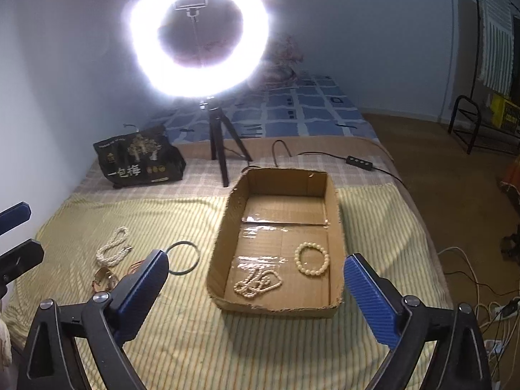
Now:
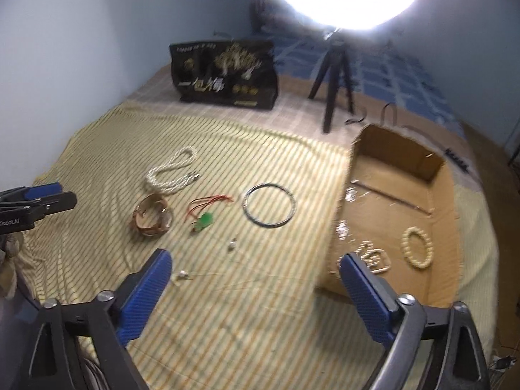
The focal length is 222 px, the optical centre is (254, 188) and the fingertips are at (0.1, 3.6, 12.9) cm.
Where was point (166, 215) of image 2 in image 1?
[113, 280]
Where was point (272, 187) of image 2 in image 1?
[182, 244]
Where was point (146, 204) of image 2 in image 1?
[99, 275]
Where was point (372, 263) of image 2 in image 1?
[264, 282]
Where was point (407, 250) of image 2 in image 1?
[298, 263]
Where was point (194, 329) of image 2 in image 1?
[145, 355]
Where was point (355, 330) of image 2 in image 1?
[263, 338]
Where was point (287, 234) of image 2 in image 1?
[195, 276]
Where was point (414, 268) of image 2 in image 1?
[311, 276]
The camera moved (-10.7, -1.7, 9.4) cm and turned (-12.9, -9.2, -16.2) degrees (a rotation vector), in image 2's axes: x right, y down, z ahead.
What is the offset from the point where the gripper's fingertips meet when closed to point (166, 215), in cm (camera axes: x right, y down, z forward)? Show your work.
Same point in image 1: (113, 280)
Lens distortion: too large to triangulate
Estimated depth ≈ 27.5 cm
Right of the camera ≈ -11.6 cm
Down from the camera ≈ 3.6 cm
Offset = (right, down, depth) - fingertips = (-11.6, 3.6, 27.5) - (0.1, 3.6, 12.9) = (-11.7, 0.0, 14.6) cm
If I closed now, would that point be between the fingertips? no
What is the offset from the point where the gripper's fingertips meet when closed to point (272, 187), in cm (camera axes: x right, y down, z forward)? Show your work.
Same point in image 1: (182, 244)
Lens distortion: too large to triangulate
Estimated depth ≈ 31.8 cm
Right of the camera = (x - centre x) · depth / focal length = (272 - 254) · 31.8 / 222 = 2.6 cm
Down from the camera = (y - centre y) · depth / focal length = (187 - 188) · 31.8 / 222 = -0.1 cm
Offset = (right, down, depth) - fingertips = (2.6, -0.1, 31.8) - (0.1, 3.6, 12.9) = (2.5, -3.7, 18.9) cm
If I closed now, would that point be between the fingertips? no
